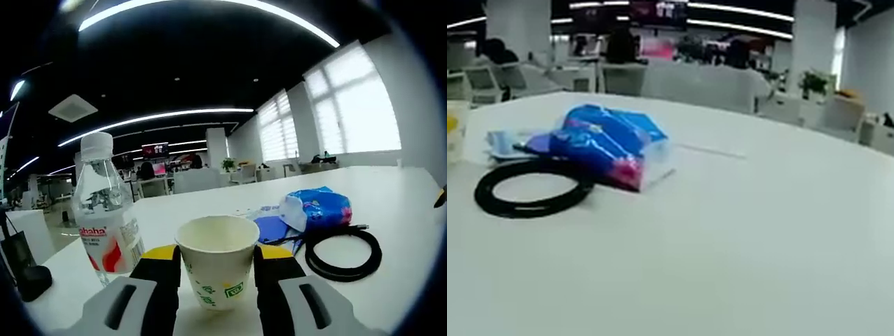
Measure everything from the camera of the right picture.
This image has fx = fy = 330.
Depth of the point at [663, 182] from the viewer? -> 16 inches.
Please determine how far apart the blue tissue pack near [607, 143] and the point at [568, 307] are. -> 9 inches.
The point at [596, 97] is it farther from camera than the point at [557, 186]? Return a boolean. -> True
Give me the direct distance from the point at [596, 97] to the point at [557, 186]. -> 33 inches.
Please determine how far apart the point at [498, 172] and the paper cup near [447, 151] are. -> 4 inches.
